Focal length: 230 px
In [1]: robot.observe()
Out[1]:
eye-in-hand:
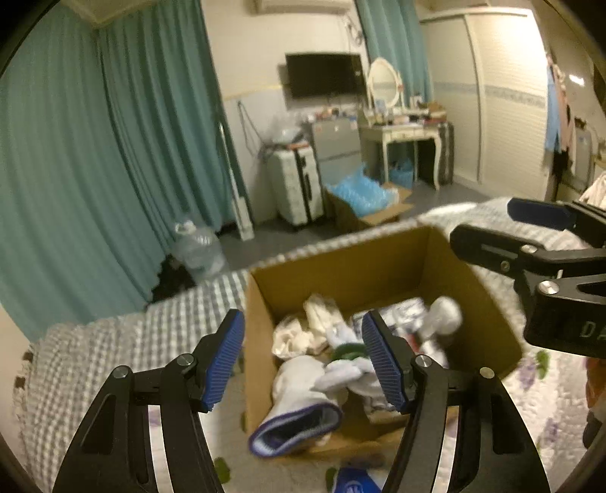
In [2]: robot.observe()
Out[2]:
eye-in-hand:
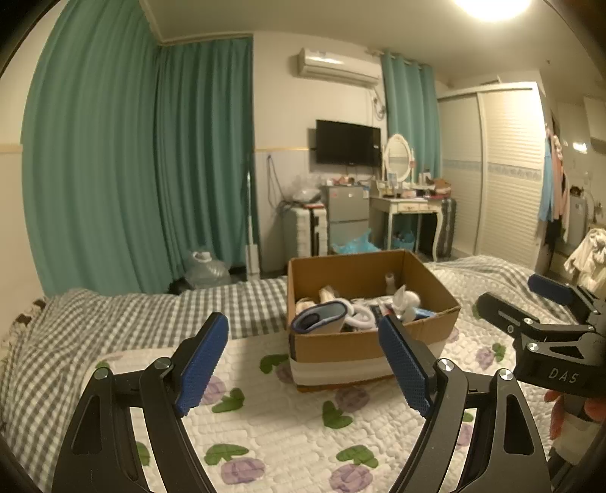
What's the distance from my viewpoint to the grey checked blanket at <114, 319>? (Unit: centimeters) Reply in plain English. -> Along the camera's viewing axis, the grey checked blanket at <114, 319> is 36.8cm out.
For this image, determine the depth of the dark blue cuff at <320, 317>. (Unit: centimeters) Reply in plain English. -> The distance from the camera to the dark blue cuff at <320, 317> is 24.3cm.
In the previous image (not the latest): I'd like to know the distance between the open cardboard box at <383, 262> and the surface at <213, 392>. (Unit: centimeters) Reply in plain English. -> The segment joining the open cardboard box at <383, 262> and the surface at <213, 392> has a length of 23.3cm.
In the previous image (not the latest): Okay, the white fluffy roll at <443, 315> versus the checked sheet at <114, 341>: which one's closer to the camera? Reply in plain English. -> Comparing the white fluffy roll at <443, 315> and the checked sheet at <114, 341>, the smaller distance from the camera belongs to the white fluffy roll.
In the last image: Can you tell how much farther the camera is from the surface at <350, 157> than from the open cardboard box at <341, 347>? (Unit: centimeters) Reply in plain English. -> The additional distance from the camera to the surface at <350, 157>, beyond the open cardboard box at <341, 347>, is 188.8cm.
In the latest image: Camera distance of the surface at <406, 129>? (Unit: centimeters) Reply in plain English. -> From the lens, the surface at <406, 129> is about 217.1cm away.
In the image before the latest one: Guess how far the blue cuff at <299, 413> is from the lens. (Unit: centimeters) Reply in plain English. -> The depth of the blue cuff at <299, 413> is 11.6cm.
